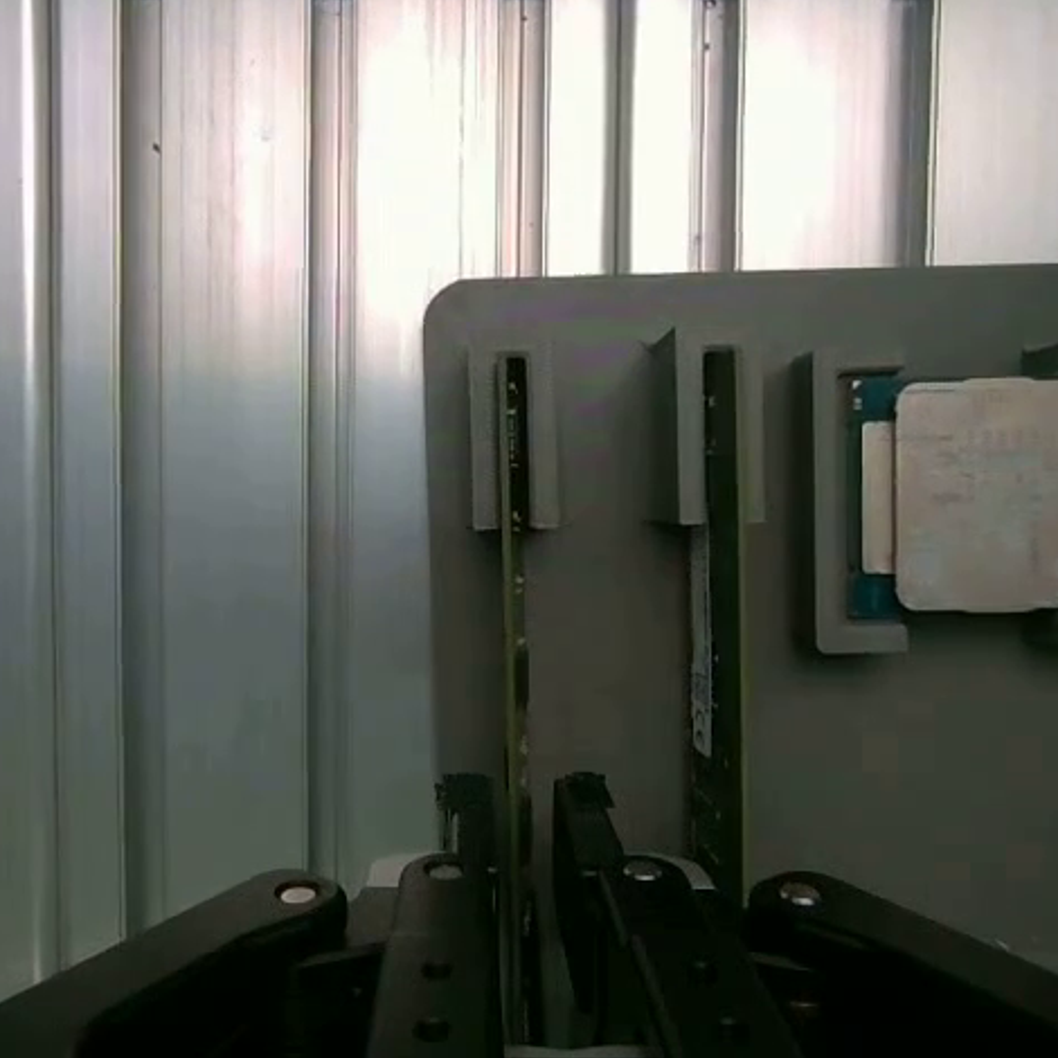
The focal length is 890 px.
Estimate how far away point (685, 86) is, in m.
0.182
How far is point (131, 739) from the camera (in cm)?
18.7
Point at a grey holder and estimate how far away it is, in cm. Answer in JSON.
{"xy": [602, 653], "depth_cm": 17.7}
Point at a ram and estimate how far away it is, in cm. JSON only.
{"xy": [516, 563], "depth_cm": 16.3}
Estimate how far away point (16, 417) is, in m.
0.185
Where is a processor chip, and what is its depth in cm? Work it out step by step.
Position in the image: (996, 494)
Opposite edges: (1004, 379), (1010, 611)
Size in pixels = √((1010 - 1004)² + (611 - 379)²) = 232 px
Actual size ≈ 4.3 cm
Distance = focal length × actual size / size in pixels = 890 × 4.3 / 232 = 16.5 cm
